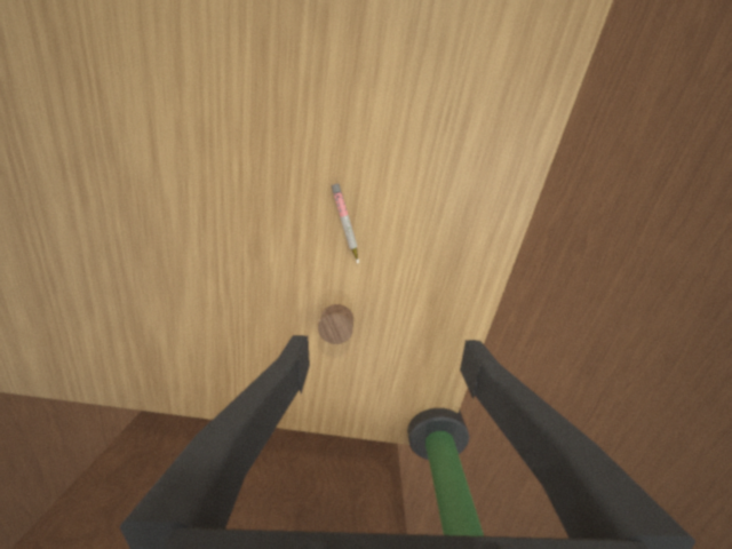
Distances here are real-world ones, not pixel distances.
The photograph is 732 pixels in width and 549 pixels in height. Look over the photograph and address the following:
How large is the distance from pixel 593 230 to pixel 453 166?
0.970 metres

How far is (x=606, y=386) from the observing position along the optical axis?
120.4cm

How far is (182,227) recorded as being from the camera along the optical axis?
0.320 metres

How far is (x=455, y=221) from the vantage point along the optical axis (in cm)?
31.5

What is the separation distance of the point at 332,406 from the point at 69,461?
191.0 centimetres

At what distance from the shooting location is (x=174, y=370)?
1.288 feet

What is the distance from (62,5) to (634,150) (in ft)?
4.243

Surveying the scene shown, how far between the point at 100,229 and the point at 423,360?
43.0 cm

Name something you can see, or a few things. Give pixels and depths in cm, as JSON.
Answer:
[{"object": "cylinder", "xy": [336, 324], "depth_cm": 33.3}, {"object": "pen", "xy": [344, 219], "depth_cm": 30.6}]

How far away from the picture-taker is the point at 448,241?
324mm

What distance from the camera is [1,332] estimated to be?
1.223 feet

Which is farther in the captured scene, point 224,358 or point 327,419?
point 327,419

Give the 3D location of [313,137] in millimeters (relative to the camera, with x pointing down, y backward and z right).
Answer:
(-141, -286, -54)

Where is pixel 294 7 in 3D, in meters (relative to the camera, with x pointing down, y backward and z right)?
(-0.240, -0.249, -0.064)

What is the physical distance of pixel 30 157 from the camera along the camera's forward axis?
0.295 meters

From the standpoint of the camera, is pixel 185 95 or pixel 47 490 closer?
pixel 185 95

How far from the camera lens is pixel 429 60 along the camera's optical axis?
26.2 cm

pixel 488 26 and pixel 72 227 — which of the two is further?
pixel 72 227
